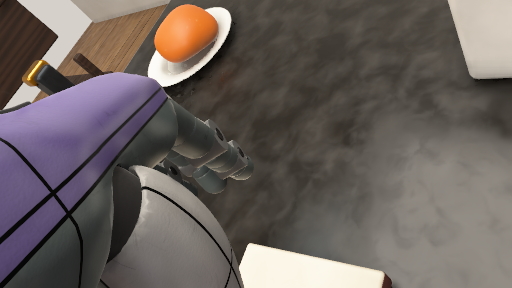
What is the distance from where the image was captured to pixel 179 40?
76.2 cm

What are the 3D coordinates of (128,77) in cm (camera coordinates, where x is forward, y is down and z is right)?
(12.5, -2.0, -3.8)

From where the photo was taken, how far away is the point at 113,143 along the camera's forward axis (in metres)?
0.091

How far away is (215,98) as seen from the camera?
712 millimetres

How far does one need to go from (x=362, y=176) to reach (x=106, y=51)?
3292mm

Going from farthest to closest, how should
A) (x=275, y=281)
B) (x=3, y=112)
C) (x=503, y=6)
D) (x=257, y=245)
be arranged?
(x=257, y=245) → (x=275, y=281) → (x=503, y=6) → (x=3, y=112)

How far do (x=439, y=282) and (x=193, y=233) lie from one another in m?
0.338

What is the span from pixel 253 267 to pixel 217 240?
14.38 inches

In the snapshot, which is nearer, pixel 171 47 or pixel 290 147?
pixel 290 147

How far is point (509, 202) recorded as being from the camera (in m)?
0.369

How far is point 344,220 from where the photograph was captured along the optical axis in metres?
0.448

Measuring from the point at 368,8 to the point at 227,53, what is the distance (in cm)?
26.8

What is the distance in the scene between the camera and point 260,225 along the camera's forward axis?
0.506 metres

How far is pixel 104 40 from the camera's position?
354.9cm

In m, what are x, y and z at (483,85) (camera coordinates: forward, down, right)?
(0.448, -0.063, 0.244)

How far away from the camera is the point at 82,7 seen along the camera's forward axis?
3.804 meters

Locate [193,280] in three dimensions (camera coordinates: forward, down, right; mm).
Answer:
(91, 30, -14)

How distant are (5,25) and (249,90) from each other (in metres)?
1.169

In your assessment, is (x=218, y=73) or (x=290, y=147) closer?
(x=290, y=147)

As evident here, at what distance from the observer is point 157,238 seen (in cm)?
8.6

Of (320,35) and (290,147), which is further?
(320,35)

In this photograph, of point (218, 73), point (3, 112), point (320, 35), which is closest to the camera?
point (3, 112)
